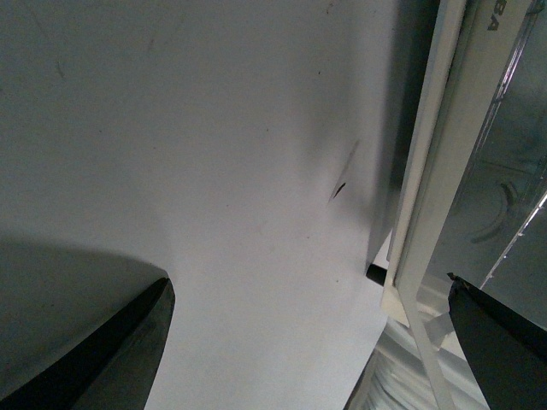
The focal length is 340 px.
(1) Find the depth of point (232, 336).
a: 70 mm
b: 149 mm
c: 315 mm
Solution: b: 149 mm
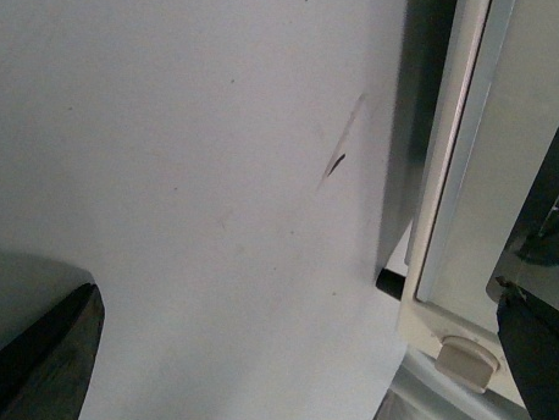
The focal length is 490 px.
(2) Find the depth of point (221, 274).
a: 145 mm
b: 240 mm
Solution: a: 145 mm
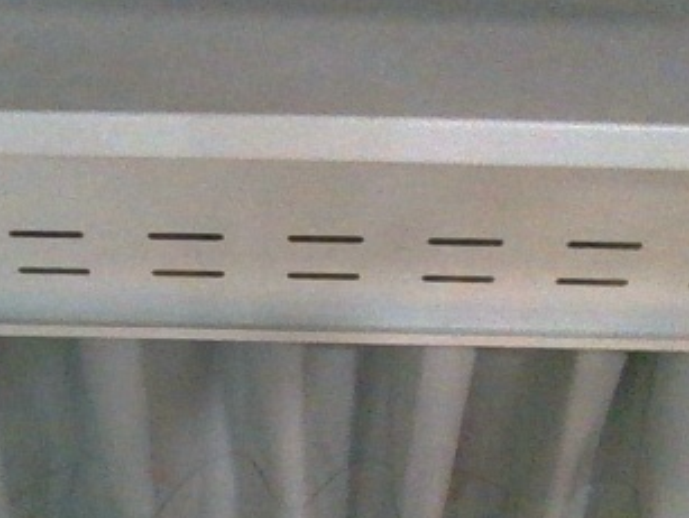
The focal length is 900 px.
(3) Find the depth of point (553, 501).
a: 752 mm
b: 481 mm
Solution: a: 752 mm
